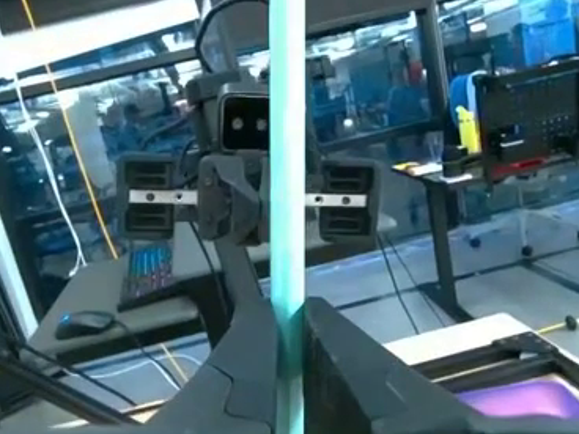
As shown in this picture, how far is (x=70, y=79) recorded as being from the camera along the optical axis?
10.942 ft

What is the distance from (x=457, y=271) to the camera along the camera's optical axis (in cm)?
332.4

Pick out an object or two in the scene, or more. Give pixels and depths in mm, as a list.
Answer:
- green pencil (283, 137): 104 mm

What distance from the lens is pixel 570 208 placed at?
3.85 metres

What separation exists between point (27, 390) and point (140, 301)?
1.584 feet

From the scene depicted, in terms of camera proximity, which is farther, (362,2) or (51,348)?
(362,2)

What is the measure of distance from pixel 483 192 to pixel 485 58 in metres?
0.95

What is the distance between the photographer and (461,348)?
769mm

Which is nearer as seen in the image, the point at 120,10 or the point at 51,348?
the point at 51,348

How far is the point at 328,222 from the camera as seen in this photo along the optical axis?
39.2 cm

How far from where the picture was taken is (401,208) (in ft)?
12.33

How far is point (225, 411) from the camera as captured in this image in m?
0.06

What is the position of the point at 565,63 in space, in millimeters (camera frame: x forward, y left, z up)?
(2204, -1122, 626)

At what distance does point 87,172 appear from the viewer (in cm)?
345.5

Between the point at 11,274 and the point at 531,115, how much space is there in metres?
3.08

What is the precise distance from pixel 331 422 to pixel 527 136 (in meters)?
2.42

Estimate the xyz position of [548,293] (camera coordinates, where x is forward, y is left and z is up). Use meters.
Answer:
(2.815, -1.362, -0.408)

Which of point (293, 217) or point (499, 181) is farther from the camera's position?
point (499, 181)
